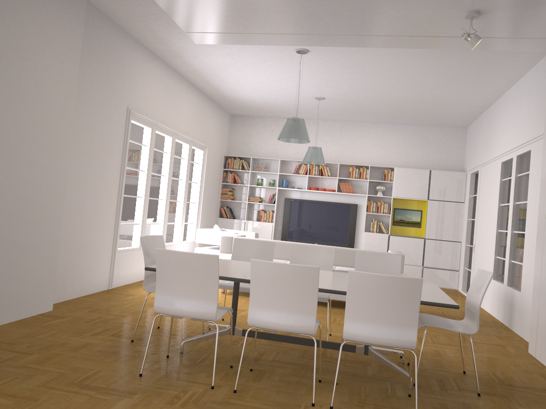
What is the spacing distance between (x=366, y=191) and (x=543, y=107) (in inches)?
200

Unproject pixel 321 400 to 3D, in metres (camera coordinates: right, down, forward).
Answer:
(0.34, 1.42, 3.25)

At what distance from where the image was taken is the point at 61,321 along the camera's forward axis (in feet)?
15.1

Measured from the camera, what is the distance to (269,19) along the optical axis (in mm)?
5091

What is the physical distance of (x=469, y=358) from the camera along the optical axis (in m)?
4.65

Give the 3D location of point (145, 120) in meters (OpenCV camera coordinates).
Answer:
(-1.92, -1.11, 7.09)

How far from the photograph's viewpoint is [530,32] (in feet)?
15.8

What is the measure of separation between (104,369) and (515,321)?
5151mm

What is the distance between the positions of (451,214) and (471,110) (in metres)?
2.28

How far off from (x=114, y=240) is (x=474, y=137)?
284 inches

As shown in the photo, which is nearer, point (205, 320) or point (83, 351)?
point (205, 320)

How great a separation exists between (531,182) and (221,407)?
193 inches

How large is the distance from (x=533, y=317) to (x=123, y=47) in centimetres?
595

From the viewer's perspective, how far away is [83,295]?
5885 millimetres

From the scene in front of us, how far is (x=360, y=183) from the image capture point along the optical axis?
10.6 metres

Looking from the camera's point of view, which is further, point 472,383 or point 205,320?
point 472,383

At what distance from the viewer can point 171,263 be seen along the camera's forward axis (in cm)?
333

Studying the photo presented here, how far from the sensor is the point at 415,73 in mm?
6983

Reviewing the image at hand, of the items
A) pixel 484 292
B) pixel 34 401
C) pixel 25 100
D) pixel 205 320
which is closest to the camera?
pixel 34 401

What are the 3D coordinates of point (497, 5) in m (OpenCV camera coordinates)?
(2.04, -1.73, 4.30)

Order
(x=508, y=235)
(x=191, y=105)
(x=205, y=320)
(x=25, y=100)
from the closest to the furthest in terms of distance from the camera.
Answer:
(x=205, y=320), (x=25, y=100), (x=508, y=235), (x=191, y=105)

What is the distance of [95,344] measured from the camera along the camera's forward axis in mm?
3998

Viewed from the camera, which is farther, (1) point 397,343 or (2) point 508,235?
(2) point 508,235
